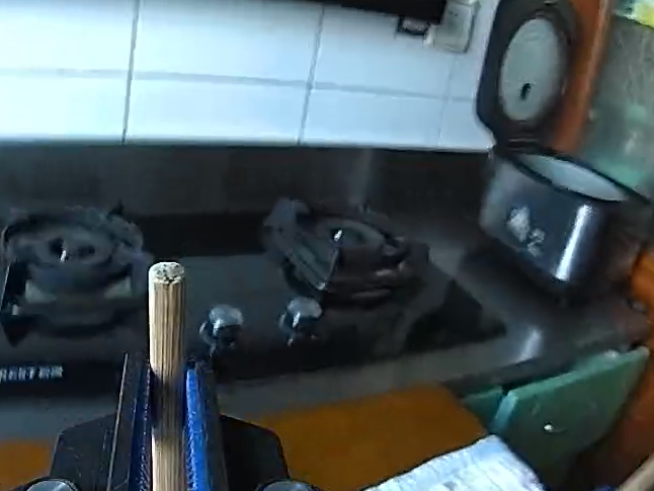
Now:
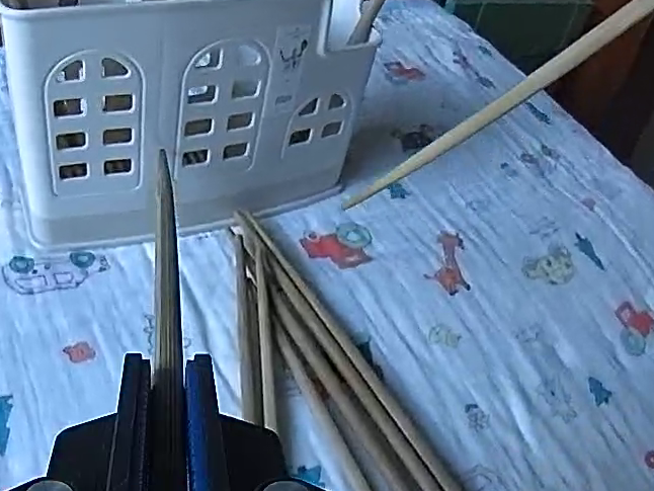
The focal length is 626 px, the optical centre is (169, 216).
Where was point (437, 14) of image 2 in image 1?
[501, 465]
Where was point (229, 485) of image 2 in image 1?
on the gripper
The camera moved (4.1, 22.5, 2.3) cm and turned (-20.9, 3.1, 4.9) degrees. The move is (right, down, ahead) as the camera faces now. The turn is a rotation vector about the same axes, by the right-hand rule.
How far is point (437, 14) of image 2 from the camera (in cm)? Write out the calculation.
In image 1: (501, 465)
Lens distortion: too large to triangulate
Depth by eye ≈ 58.6 cm
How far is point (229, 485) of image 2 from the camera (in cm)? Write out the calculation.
In image 1: it moves with the camera, so can't triangulate
Depth by eye ≈ 7.9 cm
